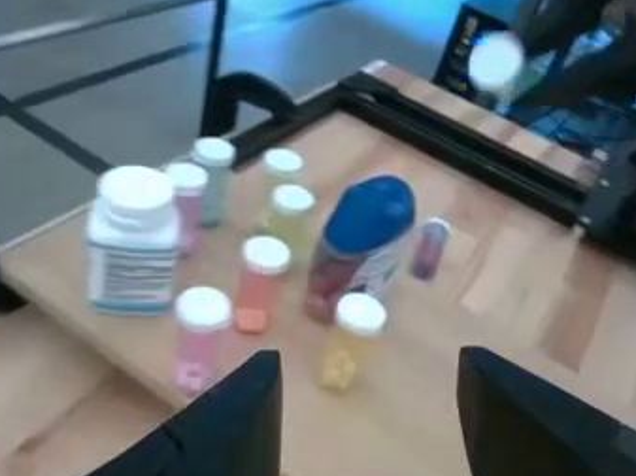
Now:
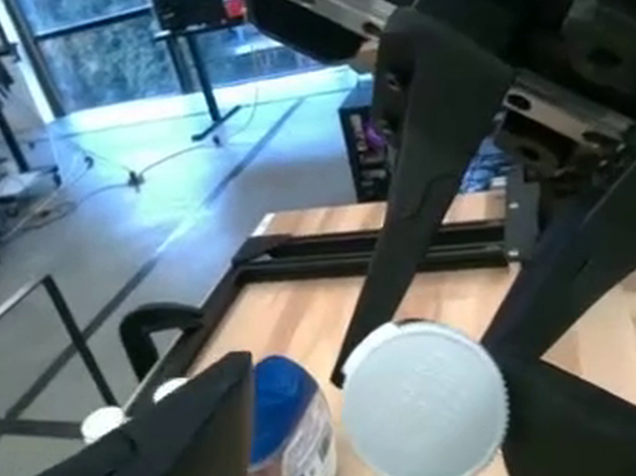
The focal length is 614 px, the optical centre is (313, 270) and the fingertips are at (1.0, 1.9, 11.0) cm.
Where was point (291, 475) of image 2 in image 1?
[360, 278]
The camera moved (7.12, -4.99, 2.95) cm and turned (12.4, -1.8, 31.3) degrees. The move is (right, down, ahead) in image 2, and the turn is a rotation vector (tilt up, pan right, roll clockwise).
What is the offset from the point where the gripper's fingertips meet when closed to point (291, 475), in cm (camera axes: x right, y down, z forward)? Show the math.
Match in image 1: (360, 278)
Lens distortion: small
With the camera's turn undone = (360, 278) rotated by (-12.4, 1.8, -31.3) degrees = (413, 375)
Parallax in x = 413 − 291 = 122 px
Pixels from centre = 413 − 313 = 100 px
Depth = (focal length × move right − pixels from centre × move ahead) / parallax = (614 × 7.12 − 100 × 2.95) / 122 = (4371.68 − 295) / 122 = 4076.68 / 122 = 33.4 cm
Right of the camera = (x − centre x) × depth / focal length = (291 − 313) × 33.4 / 614 = -1.2 cm
Down from the camera = (y − centre y) × depth / focal length = (475 − 270) × 33.4 / 614 = 11.2 cm
From the fingertips = (right, down, depth) − fingertips = (-1.2, 11.2, 33.4) − (1.0, 1.9, 11.0) = (-2.2, 9.3, 22.4) cm
If I closed now, would that point be between the fingertips? no
